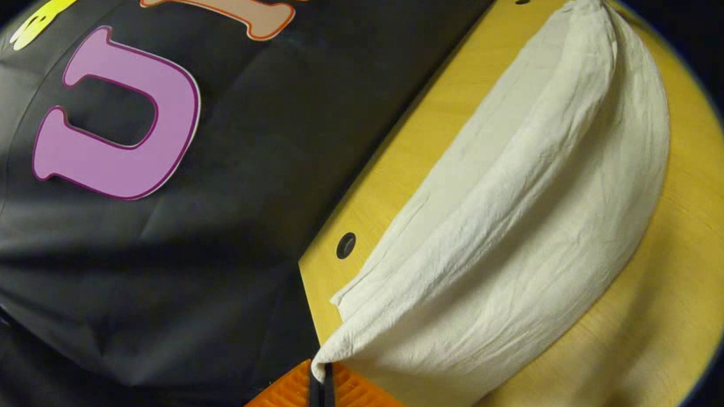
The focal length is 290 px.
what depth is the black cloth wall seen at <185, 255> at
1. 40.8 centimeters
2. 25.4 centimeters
1.
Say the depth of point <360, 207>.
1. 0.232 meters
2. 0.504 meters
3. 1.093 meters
2.
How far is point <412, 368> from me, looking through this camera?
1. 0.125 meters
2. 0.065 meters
1.
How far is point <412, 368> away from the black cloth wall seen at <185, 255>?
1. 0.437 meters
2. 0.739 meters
1.
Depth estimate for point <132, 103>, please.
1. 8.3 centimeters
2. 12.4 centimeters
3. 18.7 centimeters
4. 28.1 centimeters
4.
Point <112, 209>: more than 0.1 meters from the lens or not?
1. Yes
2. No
1.
